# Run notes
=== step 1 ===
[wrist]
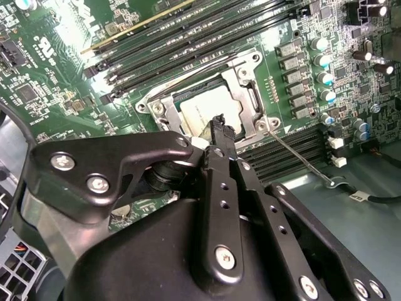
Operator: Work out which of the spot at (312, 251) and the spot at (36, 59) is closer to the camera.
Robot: The spot at (312, 251) is closest.
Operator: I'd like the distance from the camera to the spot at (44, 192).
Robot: I'd estimate 0.068 meters.
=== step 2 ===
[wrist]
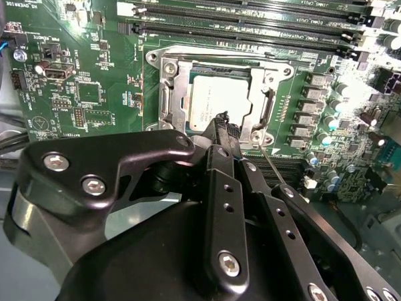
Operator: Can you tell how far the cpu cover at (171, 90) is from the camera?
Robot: 0.185 meters, roughly.
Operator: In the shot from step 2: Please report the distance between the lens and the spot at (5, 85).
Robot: Around 0.198 meters.
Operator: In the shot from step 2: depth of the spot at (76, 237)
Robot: The depth is 0.067 meters.
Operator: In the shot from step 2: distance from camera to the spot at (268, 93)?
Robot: Depth: 0.191 meters.
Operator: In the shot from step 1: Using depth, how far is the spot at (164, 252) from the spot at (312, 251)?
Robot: Approximately 0.064 meters.
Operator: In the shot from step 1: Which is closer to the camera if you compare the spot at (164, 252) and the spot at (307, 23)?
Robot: That would be the spot at (164, 252).
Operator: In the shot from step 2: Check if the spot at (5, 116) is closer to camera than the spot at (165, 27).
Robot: No
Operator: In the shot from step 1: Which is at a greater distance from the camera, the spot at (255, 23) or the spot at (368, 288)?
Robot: The spot at (255, 23) lies farther out.
